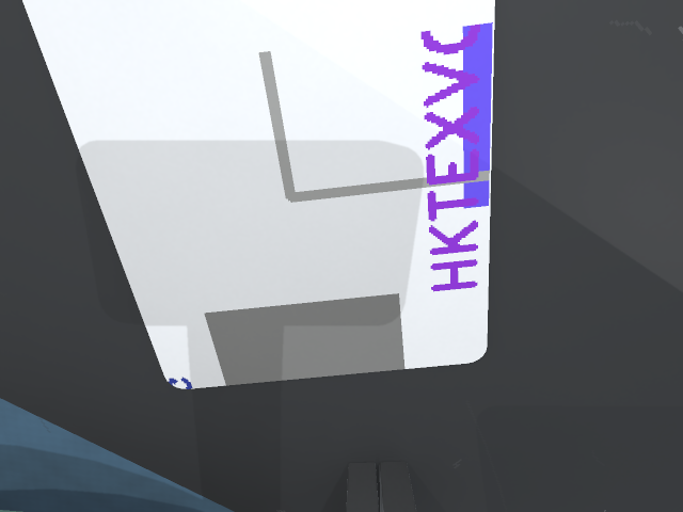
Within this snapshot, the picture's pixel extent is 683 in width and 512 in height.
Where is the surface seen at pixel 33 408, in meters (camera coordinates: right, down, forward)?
(-0.055, 0.027, 0.092)

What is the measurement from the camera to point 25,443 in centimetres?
9.7

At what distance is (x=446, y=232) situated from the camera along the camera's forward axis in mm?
74

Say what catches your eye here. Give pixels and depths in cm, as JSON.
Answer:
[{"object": "card", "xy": [288, 176], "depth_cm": 7.0}]

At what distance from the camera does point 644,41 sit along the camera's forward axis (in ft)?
0.205

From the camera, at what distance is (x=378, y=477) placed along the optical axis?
10.1 cm

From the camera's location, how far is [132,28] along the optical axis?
2.40 inches

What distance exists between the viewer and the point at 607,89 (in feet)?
0.214

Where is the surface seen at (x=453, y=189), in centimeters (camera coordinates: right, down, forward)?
(1.5, -0.9, 7.1)

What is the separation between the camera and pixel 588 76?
0.212 ft

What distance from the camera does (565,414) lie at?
9.3 centimetres

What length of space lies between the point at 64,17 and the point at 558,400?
94mm

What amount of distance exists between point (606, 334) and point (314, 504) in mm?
65
